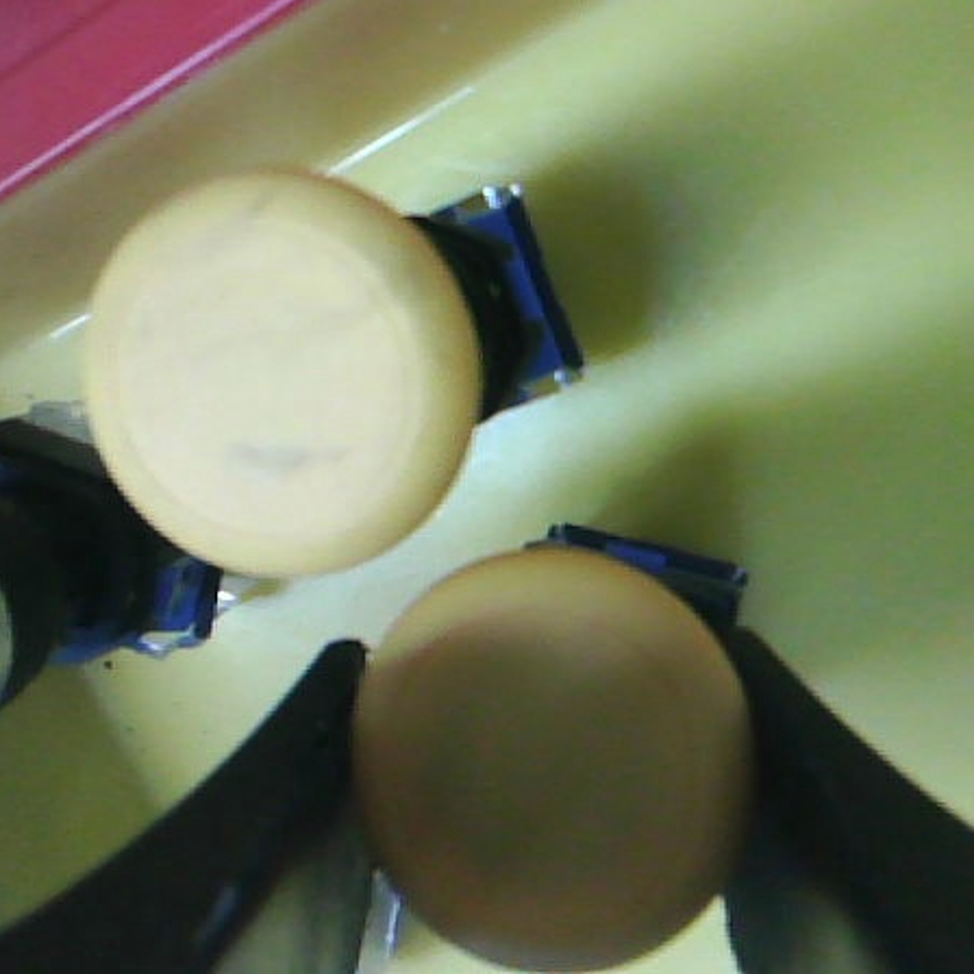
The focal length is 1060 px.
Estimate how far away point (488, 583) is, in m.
0.10
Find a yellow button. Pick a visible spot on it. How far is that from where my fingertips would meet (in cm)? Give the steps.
Where the fingertips would meet: pixel (549, 718), depth ≈ 11.7 cm
Yellow button: pixel (283, 370), depth ≈ 9.7 cm
Ahead = object depth − fingertip depth = 9.7 − 11.7 = -2.0 cm
Right of the fingertips ≈ -2.4 cm
Down from the fingertips ≈ -3.7 cm
Distance = √(ahead² + right² + down²) = √((-2.0)² + (-2.4)² + (-3.7)²) = 4.8 cm
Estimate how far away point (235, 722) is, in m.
0.19
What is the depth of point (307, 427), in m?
0.10
